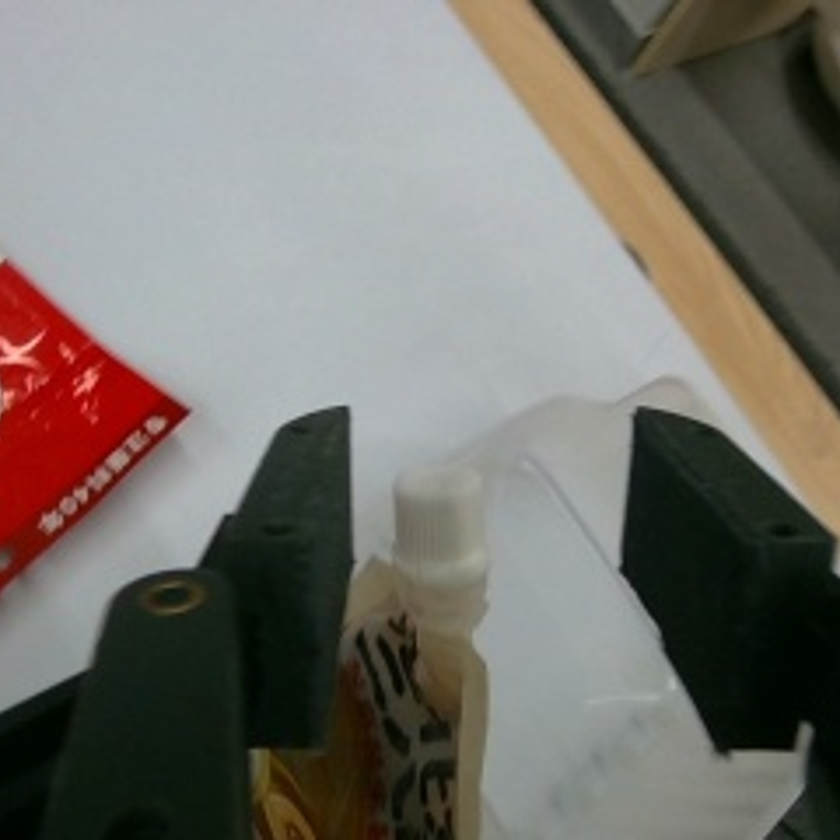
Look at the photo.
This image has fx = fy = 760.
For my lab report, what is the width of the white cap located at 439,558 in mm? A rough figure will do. 16
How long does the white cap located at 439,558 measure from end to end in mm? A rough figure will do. 31
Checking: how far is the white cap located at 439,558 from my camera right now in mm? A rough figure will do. 137
